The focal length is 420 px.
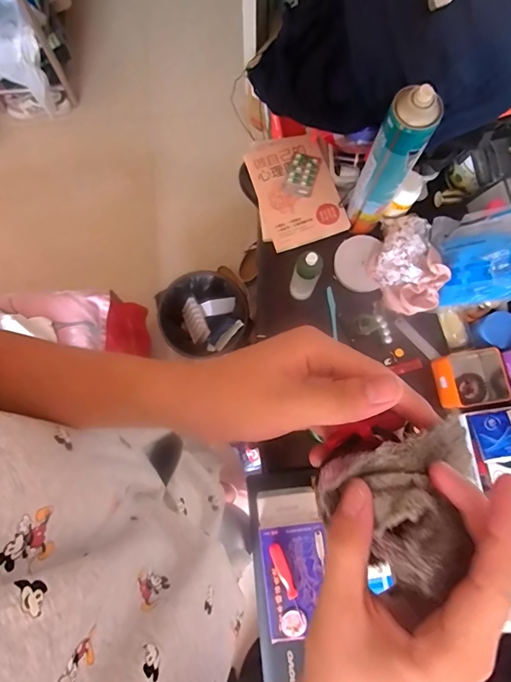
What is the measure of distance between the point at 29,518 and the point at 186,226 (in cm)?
216.4

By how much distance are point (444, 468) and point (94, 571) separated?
19.7cm

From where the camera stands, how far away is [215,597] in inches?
13.39

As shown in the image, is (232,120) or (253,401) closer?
(253,401)

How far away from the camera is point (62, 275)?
2.334 meters

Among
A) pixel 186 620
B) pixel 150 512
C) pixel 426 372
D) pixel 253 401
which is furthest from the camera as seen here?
pixel 426 372

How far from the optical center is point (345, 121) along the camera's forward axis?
0.689 metres

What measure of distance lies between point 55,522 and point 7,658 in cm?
8.8

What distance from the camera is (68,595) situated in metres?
0.208

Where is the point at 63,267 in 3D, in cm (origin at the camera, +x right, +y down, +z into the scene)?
(-105.7, -40.3, 230.3)

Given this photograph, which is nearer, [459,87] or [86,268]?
[459,87]

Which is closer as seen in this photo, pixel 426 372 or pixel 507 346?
pixel 507 346

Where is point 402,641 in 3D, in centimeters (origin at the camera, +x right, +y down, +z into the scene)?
(6.3, 12.9, 17.9)

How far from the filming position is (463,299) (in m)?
0.682

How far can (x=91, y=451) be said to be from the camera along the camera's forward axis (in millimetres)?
303

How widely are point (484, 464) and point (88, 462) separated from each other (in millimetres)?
630

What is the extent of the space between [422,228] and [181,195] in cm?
164.4

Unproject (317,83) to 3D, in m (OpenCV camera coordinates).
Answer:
(0.103, -0.426, 0.693)

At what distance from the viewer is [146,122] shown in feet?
5.973

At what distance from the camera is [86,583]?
0.738 feet

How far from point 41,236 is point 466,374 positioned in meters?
2.125

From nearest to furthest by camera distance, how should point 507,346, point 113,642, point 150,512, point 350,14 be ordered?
point 113,642
point 150,512
point 350,14
point 507,346

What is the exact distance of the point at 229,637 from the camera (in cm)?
33.9
